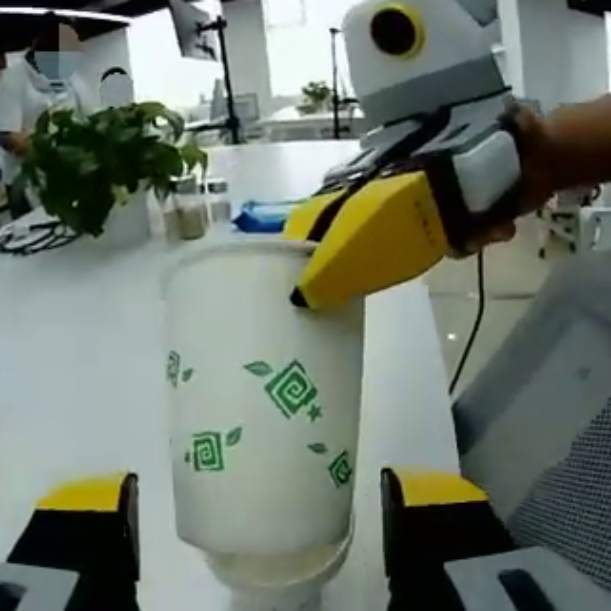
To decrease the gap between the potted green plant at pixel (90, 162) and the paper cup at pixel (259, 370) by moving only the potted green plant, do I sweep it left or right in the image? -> right
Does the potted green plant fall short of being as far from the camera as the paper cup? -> no
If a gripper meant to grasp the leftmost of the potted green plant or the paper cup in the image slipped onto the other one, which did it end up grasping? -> the paper cup
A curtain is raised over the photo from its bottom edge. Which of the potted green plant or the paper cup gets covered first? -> the paper cup
